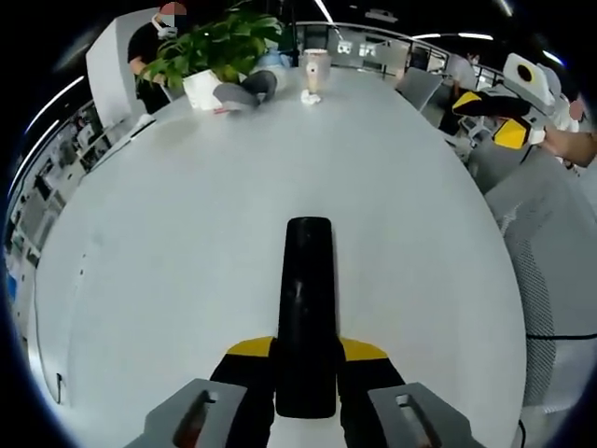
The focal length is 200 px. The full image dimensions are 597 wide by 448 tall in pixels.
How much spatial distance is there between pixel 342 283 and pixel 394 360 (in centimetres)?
7.3

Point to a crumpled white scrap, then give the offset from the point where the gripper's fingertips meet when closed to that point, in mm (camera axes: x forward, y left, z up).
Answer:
(306, 96), offset (243, 6, 386)

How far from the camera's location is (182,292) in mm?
140

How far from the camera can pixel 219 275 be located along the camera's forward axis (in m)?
0.151

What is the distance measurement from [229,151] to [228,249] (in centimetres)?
17.8

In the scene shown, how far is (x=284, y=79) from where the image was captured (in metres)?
0.416

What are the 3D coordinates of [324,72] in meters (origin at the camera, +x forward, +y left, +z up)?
(0.364, -0.036, 0.431)

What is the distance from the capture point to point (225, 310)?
13.5 cm

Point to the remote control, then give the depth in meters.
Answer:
(306, 308), 0.117 meters

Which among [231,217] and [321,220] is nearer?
[321,220]

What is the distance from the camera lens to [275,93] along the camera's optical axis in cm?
44.3

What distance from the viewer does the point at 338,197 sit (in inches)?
7.87

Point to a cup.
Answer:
(315, 68)

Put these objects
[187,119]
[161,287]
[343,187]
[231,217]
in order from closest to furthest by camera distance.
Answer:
[161,287] → [231,217] → [343,187] → [187,119]

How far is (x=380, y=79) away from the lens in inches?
28.26

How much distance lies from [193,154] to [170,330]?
27.3 cm

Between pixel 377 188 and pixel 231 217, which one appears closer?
pixel 231 217

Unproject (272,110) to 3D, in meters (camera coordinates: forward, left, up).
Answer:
(0.354, 0.081, 0.284)

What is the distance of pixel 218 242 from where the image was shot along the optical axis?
169mm

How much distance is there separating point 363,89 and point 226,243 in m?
0.680
